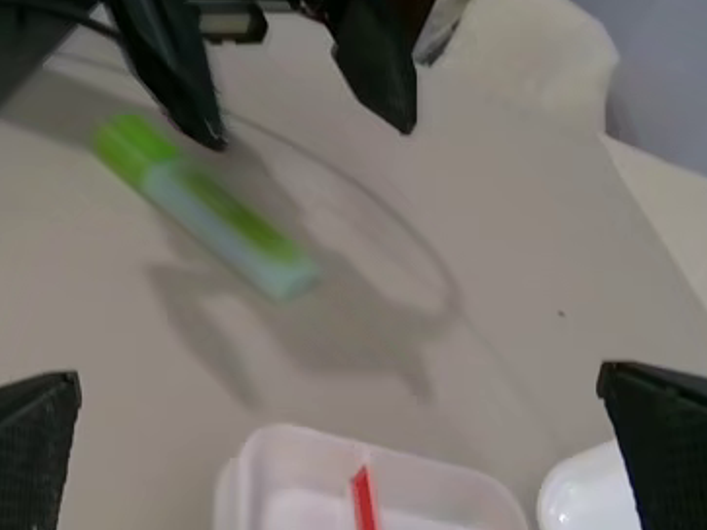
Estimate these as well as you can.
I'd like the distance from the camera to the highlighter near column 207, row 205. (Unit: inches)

approx. 12 in

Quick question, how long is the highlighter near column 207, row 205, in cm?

approx. 11 cm

